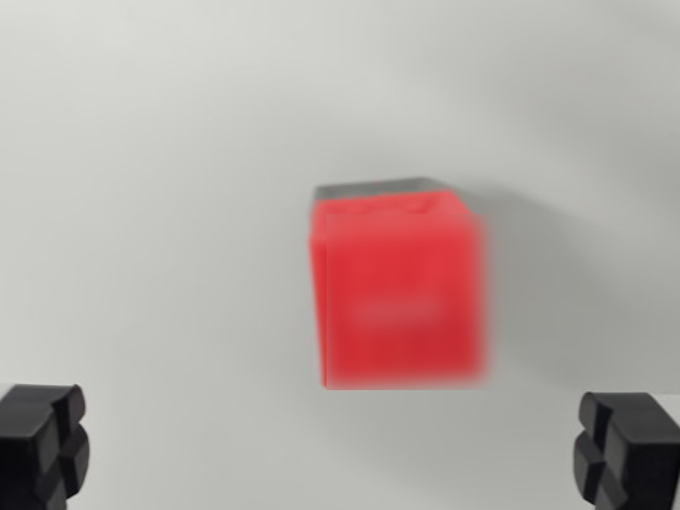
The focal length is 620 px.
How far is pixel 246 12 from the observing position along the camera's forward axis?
0.272 m

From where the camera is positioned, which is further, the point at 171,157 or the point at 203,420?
the point at 203,420

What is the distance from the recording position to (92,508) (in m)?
0.354

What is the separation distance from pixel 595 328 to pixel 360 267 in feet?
0.574

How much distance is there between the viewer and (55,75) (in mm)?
281

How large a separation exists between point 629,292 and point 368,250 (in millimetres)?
178

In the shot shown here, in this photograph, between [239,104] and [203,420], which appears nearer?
[239,104]

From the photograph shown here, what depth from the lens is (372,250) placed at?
0.196 m

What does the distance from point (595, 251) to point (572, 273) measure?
15 mm

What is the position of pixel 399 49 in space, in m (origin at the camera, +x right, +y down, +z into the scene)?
(0.027, -0.092, 0.276)

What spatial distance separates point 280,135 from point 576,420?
8.47 inches

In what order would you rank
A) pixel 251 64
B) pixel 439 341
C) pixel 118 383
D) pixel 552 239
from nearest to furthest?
1. pixel 439 341
2. pixel 251 64
3. pixel 552 239
4. pixel 118 383

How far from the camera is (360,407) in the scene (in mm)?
333

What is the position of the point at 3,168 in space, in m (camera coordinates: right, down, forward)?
(-0.159, -0.041, 0.295)

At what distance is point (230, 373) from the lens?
32.8cm

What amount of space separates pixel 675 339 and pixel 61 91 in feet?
1.056

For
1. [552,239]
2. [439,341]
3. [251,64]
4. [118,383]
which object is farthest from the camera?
[118,383]

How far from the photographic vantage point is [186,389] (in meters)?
0.331

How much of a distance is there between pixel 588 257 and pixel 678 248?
0.043m

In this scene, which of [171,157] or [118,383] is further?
[118,383]

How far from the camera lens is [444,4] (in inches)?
10.64

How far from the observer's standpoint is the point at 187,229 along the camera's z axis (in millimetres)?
303

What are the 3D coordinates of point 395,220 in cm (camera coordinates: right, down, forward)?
(1.9, -1.2, 21.0)
